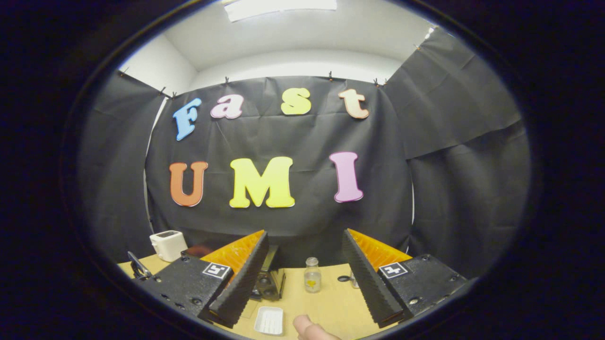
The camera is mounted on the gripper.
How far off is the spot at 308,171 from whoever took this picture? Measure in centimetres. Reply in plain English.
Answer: The spot at 308,171 lies at roughly 82.0 cm from the camera.
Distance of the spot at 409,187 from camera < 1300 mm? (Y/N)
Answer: Y.
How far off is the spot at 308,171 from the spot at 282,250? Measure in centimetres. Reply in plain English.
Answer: The estimated distance from the spot at 308,171 to the spot at 282,250 is 51.6 cm.
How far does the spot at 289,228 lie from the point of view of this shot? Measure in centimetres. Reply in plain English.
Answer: The distance from the camera to the spot at 289,228 is 75.0 cm.
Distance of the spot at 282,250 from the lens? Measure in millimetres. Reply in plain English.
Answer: The camera is separated from the spot at 282,250 by 719 mm.
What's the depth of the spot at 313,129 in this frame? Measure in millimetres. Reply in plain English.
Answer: Along the camera's viewing axis, the spot at 313,129 is 878 mm out.
